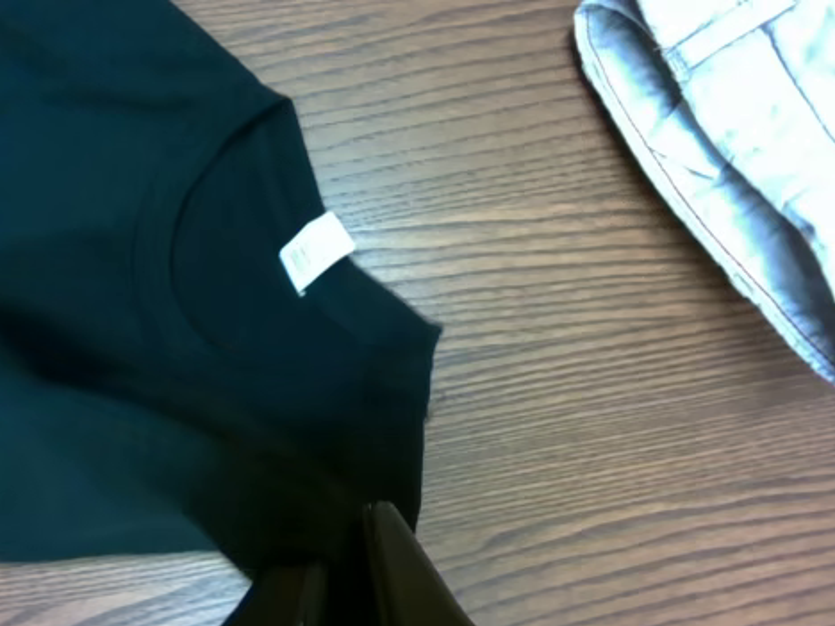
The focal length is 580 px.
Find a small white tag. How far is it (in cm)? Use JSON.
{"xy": [320, 247], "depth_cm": 30.0}
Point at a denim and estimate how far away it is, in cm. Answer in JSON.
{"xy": [759, 90], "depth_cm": 25.9}
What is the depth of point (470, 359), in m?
0.301
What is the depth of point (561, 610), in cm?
29.0
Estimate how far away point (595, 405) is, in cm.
30.2
